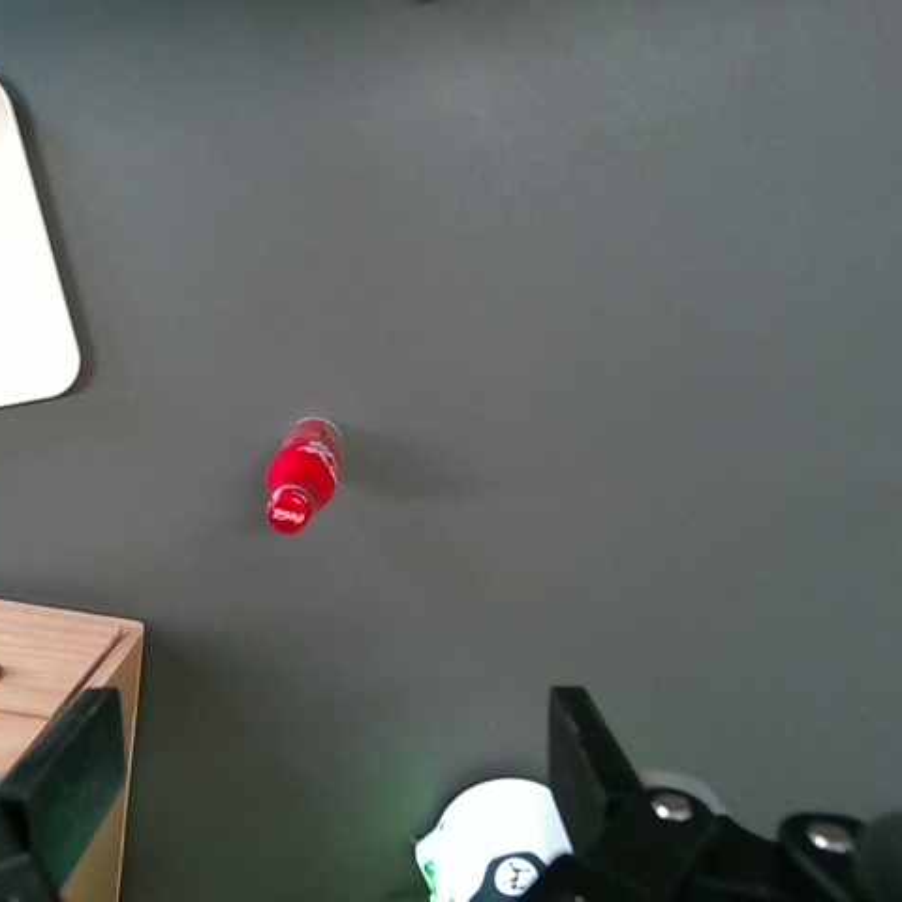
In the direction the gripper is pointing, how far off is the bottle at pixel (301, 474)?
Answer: 353 mm.
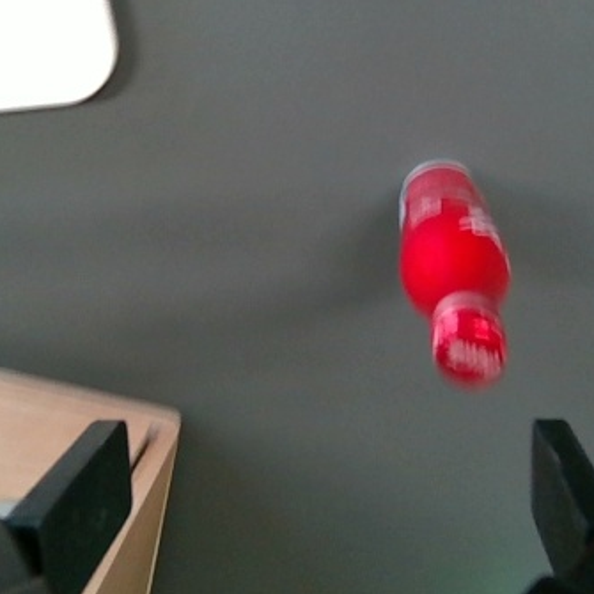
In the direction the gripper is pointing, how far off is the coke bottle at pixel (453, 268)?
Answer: 128 mm.
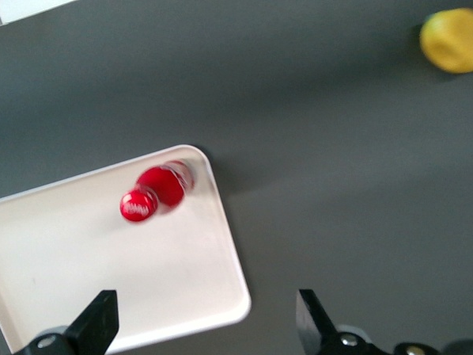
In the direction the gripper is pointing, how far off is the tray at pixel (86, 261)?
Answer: 278 mm.
